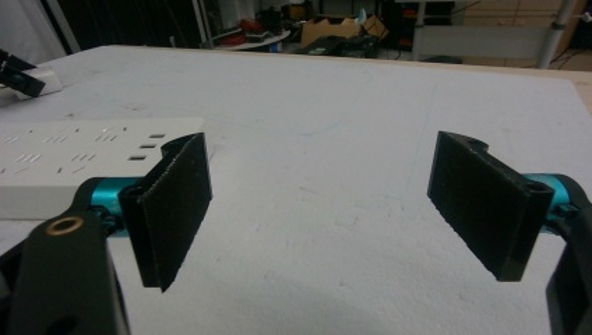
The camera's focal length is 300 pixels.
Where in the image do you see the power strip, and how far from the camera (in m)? (84, 158), 0.203 m
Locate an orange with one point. not in view
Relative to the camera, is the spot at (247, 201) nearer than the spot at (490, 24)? yes
